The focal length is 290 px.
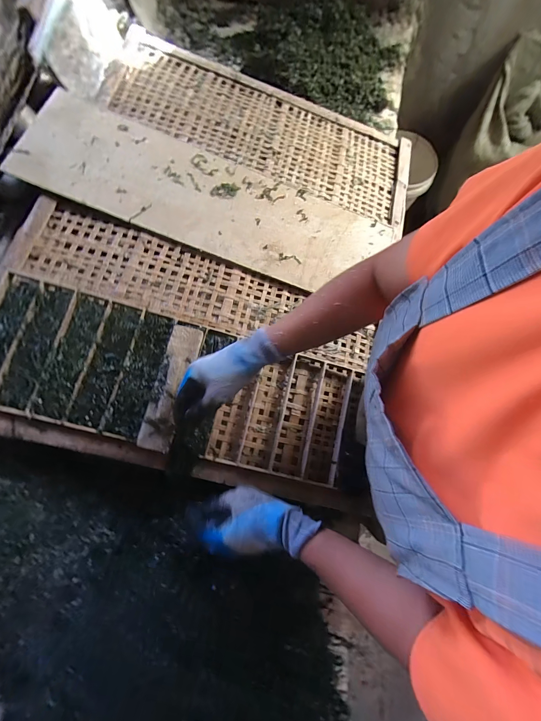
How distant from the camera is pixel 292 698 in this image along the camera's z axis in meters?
0.433

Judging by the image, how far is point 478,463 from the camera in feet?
0.629

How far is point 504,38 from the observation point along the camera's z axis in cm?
118.3

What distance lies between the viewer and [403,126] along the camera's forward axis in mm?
1343

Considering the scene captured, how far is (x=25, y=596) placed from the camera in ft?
1.494

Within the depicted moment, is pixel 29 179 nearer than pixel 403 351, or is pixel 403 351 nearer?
pixel 403 351

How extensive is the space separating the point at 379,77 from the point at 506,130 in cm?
59.7

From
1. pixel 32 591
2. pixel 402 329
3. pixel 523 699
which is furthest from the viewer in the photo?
pixel 32 591

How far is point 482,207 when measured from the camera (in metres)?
0.226

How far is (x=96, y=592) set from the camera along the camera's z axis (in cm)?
43.5

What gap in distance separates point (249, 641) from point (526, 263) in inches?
23.43

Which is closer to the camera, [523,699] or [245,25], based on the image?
[523,699]

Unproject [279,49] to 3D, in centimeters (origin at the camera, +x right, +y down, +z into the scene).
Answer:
(2.2, -88.0, 84.7)

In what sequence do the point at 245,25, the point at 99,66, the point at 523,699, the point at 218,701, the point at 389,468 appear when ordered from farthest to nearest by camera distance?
1. the point at 245,25
2. the point at 99,66
3. the point at 218,701
4. the point at 389,468
5. the point at 523,699

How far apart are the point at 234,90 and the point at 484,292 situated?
0.871m

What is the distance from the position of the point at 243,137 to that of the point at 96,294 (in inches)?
20.44

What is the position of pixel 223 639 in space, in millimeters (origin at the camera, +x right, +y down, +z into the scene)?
(-74, 430, 436)

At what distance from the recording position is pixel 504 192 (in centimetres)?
20.9

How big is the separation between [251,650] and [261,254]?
2.299ft

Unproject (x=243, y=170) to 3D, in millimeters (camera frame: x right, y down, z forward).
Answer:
(-62, -426, 666)

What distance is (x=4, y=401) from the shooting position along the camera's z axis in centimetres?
46.1

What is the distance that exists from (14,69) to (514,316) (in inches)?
37.89
